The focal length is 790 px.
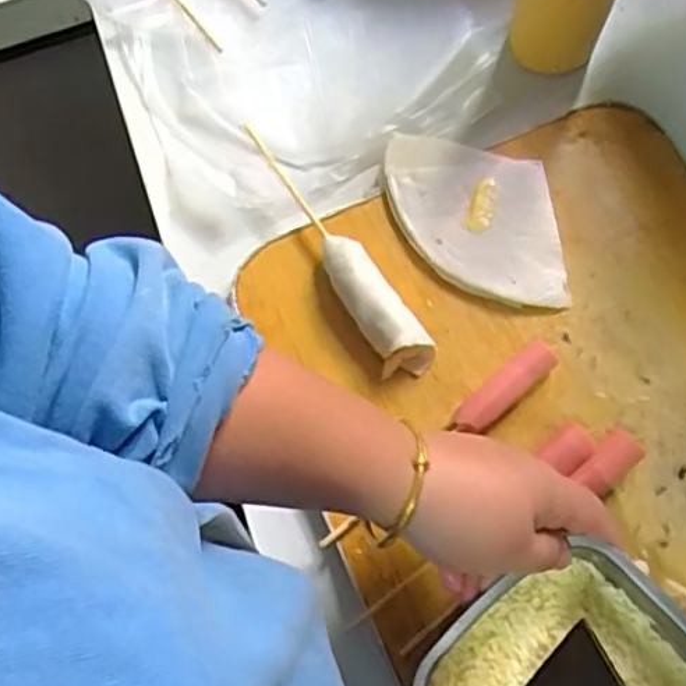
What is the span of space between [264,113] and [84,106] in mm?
187

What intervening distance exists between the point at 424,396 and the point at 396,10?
282 mm

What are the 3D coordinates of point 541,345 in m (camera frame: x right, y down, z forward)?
(0.116, 0.001, 0.462)

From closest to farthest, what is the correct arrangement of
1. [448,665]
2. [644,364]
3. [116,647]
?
[116,647], [448,665], [644,364]

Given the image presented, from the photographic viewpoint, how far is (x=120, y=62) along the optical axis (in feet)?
1.913

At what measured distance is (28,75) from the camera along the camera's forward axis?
25.74 inches

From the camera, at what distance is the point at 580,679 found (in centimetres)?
35.4

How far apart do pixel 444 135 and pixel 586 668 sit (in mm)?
332

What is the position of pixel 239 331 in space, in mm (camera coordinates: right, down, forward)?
(-41, -5, 315)

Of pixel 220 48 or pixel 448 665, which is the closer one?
pixel 448 665

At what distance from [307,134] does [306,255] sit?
0.287 ft

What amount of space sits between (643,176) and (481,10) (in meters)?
0.165

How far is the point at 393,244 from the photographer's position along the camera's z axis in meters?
0.494

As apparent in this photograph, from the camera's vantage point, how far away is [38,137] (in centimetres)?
65.6

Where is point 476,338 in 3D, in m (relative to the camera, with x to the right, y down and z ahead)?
(0.079, -0.003, 0.470)

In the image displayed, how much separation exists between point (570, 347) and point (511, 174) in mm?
114

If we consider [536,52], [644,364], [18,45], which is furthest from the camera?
[18,45]

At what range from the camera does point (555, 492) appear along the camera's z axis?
362mm

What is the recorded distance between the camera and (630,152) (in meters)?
0.509

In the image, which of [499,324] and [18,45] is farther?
[18,45]

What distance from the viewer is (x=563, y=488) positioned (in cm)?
36.6

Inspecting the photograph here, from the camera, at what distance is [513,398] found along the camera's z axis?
0.452 m

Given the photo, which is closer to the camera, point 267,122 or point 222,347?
point 222,347
